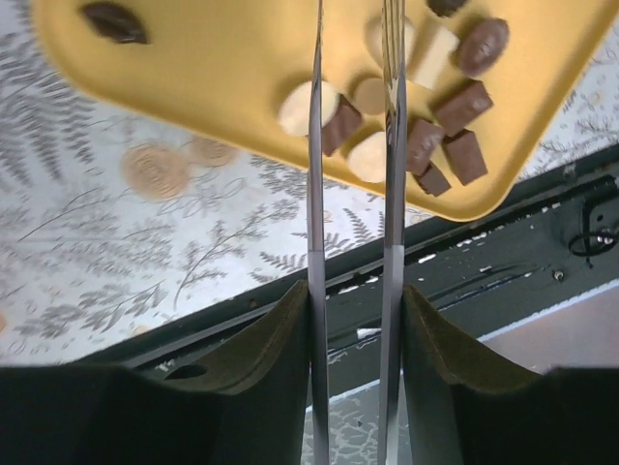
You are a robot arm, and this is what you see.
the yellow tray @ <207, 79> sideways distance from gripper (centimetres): 9.1 to the left
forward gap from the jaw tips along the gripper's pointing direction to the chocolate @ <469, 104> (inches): 6.2
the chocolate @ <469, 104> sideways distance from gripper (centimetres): 7.0 to the right
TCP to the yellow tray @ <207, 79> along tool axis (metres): 0.146
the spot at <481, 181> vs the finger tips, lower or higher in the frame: higher
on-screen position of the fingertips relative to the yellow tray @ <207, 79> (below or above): below
